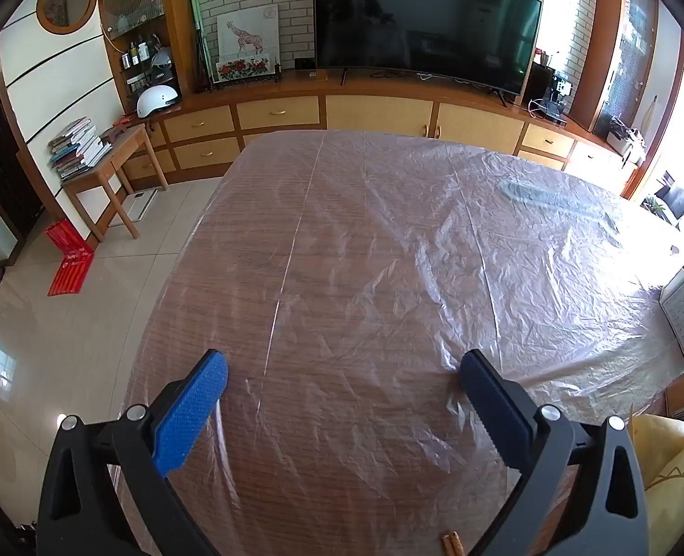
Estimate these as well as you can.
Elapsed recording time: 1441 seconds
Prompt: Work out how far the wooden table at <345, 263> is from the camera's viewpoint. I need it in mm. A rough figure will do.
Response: 132 mm

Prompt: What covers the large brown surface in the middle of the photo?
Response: It is covered with a wrinkled, transparent plastic sheet.

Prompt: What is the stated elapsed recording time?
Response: The stated elapsed recording time is 1441 seconds.

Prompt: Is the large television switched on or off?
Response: Off

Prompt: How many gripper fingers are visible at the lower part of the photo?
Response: Two fingers

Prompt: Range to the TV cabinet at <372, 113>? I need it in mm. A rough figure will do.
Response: 1232 mm

